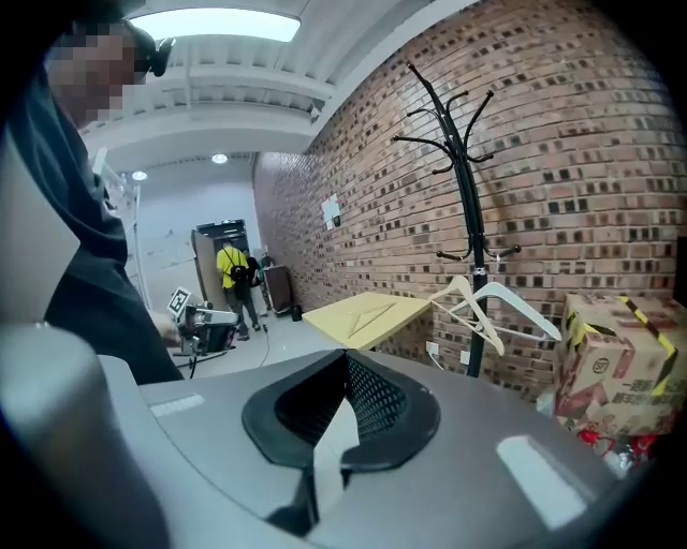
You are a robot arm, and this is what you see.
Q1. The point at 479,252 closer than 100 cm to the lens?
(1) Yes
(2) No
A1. (1)

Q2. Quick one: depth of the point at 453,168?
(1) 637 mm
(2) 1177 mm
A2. (1)

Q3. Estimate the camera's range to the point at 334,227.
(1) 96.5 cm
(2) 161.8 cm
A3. (2)

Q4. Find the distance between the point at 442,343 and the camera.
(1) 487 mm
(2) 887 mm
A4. (2)

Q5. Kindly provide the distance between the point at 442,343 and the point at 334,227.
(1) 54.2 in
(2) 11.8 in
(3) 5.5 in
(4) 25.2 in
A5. (1)

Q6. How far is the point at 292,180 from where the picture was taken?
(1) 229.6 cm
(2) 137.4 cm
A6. (1)

